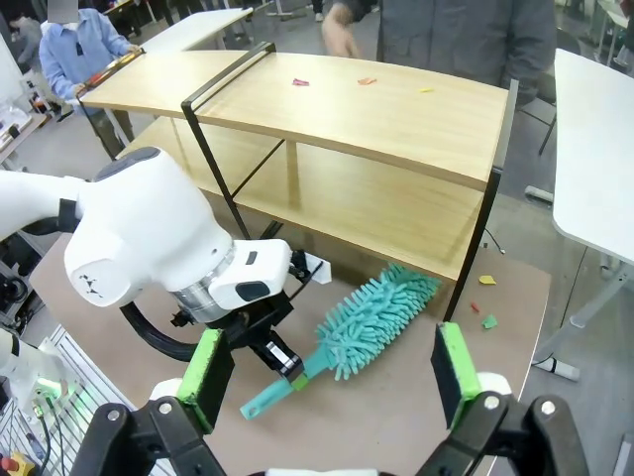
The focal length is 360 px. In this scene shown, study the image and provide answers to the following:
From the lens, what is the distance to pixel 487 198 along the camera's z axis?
32.5 centimetres

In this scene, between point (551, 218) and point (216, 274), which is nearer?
point (216, 274)

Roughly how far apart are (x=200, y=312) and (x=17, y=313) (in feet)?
7.916

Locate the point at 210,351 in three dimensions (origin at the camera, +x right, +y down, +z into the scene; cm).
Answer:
(-3.8, 3.8, 11.9)

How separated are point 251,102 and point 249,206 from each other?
189mm

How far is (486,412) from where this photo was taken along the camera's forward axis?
0.079 meters

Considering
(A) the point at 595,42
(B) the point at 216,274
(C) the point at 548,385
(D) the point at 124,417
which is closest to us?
(D) the point at 124,417

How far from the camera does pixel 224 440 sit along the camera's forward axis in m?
0.513

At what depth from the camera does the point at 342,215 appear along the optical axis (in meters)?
0.547

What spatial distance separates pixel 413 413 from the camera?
1.640 feet

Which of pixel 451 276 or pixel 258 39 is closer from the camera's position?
pixel 451 276

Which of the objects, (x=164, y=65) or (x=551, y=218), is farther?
(x=551, y=218)

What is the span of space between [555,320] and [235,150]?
138.6cm

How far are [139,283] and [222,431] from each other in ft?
1.137

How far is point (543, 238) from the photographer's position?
149.4 centimetres

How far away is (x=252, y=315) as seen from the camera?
363 millimetres

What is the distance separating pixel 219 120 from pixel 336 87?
163 millimetres

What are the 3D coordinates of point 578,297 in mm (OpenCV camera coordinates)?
(1158, 233, 1280)

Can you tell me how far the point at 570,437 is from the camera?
6.2 cm

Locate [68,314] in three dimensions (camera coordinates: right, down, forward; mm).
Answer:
(-605, 170, 707)

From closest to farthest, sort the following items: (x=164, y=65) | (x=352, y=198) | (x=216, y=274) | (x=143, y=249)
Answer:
(x=143, y=249) < (x=216, y=274) < (x=352, y=198) < (x=164, y=65)

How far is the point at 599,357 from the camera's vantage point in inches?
44.37
